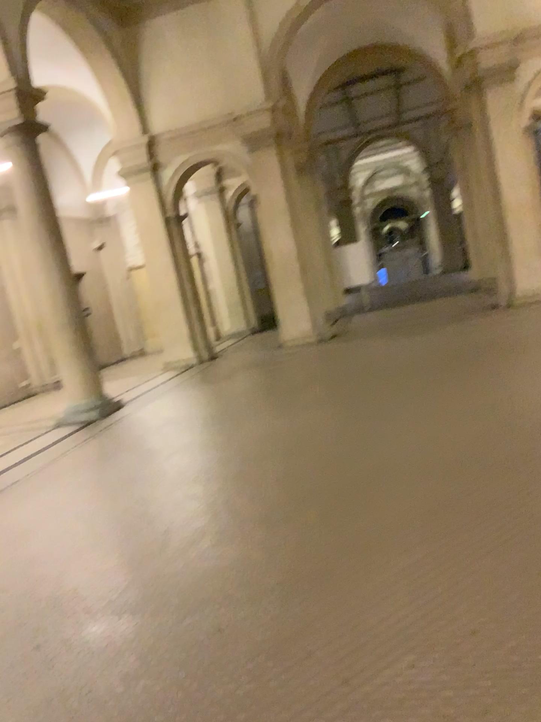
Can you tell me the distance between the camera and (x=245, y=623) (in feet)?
8.68

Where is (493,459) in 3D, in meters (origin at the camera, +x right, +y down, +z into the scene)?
(1.47, 0.70, 3.94)

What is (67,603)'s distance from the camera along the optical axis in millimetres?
3195

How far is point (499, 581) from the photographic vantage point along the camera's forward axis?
258cm

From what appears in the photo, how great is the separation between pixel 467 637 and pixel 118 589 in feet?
6.07

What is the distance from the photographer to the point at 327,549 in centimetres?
318

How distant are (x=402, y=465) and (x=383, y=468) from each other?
0.14 metres

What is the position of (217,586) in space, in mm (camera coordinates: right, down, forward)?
(-264, 1179, 3031)

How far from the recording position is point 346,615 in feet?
8.36

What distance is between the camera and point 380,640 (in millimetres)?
2332

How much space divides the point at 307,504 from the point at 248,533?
1.50 ft

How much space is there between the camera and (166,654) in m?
2.54

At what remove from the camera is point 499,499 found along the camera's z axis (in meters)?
3.36

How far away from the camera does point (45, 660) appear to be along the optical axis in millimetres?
2697

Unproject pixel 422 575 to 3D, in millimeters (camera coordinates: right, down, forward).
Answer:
(701, 1014, 2738)
